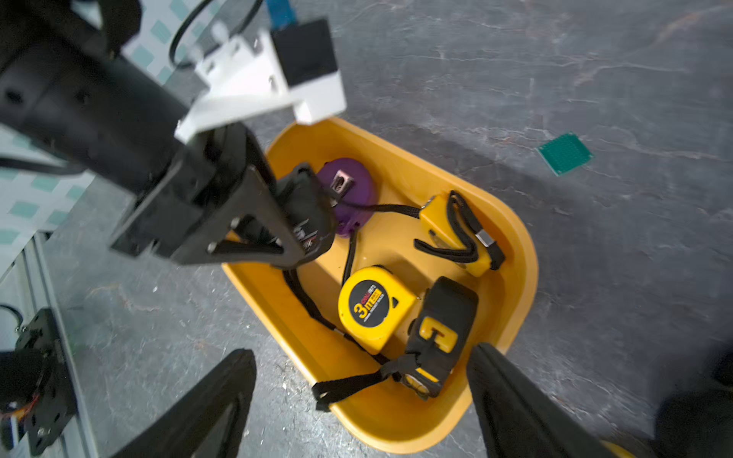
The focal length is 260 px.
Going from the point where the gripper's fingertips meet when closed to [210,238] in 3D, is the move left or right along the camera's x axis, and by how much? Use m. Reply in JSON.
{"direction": "left", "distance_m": 0.089}

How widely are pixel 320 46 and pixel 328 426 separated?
0.876ft

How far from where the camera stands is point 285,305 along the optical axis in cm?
23.4

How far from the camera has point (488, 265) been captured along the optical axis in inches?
6.70

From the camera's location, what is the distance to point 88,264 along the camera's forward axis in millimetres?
427

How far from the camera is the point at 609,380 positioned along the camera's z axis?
16.9cm

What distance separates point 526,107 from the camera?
0.800 feet

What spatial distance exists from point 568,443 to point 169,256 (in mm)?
183

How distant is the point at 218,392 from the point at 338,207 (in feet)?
0.602

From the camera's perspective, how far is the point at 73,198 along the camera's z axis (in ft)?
1.737

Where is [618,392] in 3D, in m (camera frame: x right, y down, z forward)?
(0.167, 0.103, 0.166)

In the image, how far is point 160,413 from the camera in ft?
0.938

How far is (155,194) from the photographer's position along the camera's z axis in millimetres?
124

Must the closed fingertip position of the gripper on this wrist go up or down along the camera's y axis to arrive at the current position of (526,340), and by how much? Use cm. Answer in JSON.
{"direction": "down", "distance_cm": 3.2}

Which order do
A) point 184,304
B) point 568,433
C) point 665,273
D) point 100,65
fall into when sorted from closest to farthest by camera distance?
point 568,433, point 100,65, point 665,273, point 184,304

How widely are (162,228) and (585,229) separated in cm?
28.5

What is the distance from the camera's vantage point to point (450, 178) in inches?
7.30

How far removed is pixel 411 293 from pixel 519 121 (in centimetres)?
18.2

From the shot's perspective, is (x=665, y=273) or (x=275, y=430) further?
(x=275, y=430)

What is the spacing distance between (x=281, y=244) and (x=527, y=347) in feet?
0.644

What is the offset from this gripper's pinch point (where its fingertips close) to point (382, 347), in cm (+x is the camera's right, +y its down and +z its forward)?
(1.9, 5.1, 12.9)

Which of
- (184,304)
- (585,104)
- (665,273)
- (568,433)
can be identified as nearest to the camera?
(568,433)

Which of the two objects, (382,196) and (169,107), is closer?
(169,107)

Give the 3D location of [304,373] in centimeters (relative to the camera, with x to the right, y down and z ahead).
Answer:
(-3.9, 9.8, 17.7)

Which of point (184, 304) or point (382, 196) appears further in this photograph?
point (184, 304)

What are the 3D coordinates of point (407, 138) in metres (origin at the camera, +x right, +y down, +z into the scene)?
(0.051, -0.085, 0.281)

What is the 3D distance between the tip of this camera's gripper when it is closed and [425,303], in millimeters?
88
